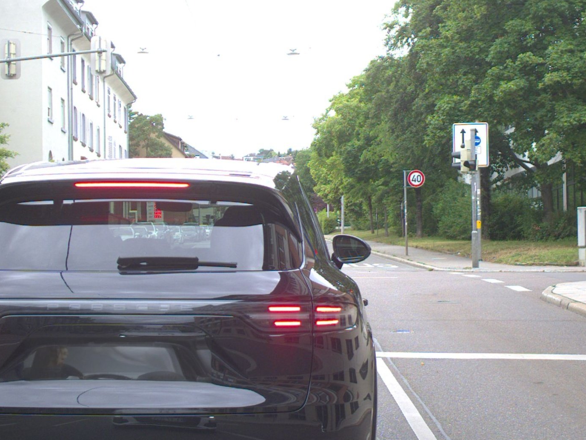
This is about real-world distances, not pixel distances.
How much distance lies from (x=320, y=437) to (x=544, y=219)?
162 feet

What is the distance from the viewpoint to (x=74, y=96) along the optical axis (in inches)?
2918

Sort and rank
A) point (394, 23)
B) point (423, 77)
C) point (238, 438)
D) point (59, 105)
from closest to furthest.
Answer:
point (238, 438) → point (423, 77) → point (394, 23) → point (59, 105)

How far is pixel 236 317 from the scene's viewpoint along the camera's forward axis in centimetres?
534

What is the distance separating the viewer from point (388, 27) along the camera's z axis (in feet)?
207

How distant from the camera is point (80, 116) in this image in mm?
76486

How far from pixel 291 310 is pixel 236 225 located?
1.25 ft

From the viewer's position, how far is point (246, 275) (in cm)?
532

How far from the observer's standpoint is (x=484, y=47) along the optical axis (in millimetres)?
43560

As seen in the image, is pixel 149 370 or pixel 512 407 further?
pixel 512 407

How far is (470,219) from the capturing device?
66325 millimetres

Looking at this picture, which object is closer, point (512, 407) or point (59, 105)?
point (512, 407)

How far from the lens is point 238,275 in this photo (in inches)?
213

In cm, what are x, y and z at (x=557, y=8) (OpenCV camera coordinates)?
(751, -595, 4130)

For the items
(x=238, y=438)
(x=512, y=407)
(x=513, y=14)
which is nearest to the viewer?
(x=238, y=438)

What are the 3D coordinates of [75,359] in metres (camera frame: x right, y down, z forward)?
(-0.80, 0.51, 5.34)

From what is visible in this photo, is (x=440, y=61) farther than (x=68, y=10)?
No

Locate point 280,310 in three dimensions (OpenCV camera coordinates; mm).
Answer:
(-45, 331, 5374)

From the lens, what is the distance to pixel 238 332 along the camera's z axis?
5.39 m

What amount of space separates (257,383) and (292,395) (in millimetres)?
157

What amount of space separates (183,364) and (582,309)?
14.9 meters

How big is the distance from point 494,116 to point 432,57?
10890 mm

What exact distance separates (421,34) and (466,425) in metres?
41.9
